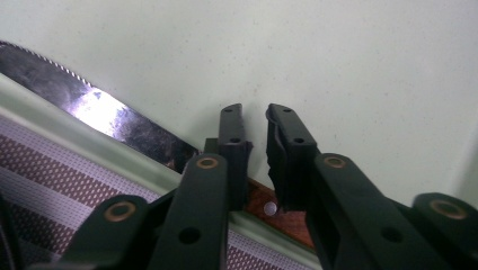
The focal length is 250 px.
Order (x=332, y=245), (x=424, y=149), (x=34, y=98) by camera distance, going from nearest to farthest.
(x=332, y=245), (x=34, y=98), (x=424, y=149)

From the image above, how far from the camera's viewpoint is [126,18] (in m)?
0.106

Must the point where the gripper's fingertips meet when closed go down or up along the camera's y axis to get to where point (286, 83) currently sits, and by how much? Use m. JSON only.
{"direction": "up", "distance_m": 0.020}

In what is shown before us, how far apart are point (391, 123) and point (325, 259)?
0.092 meters

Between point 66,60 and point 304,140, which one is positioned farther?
point 66,60

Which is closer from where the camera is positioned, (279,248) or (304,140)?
(304,140)

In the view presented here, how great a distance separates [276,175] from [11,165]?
109 mm

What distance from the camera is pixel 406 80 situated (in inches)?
5.18

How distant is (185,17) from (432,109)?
0.455 feet

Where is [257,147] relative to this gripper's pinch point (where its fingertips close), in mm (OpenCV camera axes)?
(4, 11, 8)

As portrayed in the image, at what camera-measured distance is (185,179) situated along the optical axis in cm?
6.6

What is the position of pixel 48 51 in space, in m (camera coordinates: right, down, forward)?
(-0.079, -0.035, 0.100)

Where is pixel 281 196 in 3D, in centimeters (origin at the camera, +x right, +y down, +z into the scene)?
(1.4, 2.1, 8.4)

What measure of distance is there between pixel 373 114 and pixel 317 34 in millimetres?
51

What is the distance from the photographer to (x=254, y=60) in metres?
0.116

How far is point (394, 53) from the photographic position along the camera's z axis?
0.131m

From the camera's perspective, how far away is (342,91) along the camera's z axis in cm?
12.4

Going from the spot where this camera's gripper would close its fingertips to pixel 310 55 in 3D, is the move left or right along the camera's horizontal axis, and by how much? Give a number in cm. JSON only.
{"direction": "right", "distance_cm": 3.1}

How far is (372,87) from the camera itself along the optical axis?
12.8 centimetres

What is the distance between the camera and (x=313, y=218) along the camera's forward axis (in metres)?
0.078

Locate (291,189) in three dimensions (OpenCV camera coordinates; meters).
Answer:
(0.018, 0.018, 0.082)

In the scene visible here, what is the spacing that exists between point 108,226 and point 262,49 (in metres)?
0.097

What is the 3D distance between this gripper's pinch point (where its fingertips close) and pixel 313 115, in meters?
0.035

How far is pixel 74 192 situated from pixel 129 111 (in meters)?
0.043

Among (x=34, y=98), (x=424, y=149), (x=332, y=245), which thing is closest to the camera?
(x=332, y=245)

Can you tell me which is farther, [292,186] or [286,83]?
[286,83]

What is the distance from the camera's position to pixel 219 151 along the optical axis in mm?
78
